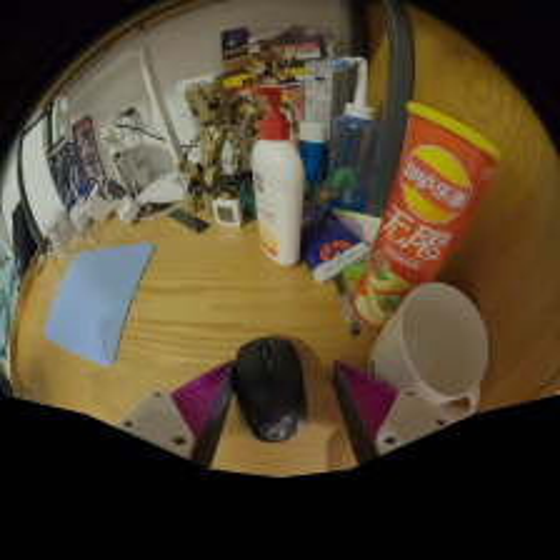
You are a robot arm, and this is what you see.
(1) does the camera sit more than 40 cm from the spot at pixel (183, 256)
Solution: No
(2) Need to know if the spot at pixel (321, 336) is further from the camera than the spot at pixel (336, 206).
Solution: No
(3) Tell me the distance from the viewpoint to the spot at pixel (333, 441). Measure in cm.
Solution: 14.9 cm
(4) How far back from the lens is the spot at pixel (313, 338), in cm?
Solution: 21.4 cm
